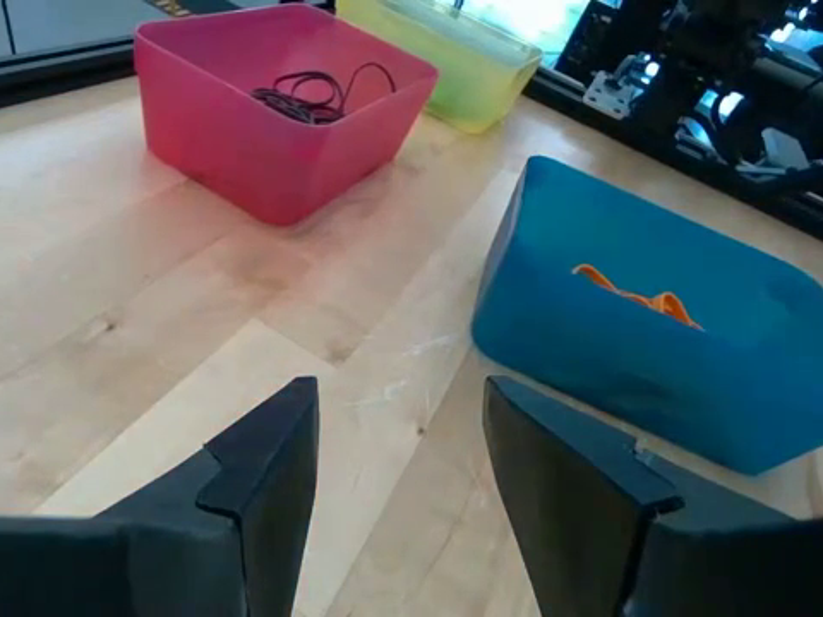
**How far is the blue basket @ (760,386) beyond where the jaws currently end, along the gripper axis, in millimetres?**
About 122 millimetres

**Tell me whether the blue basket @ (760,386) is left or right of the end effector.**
Right

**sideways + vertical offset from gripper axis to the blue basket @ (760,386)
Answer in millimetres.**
Right by 171 millimetres, down by 58 millimetres

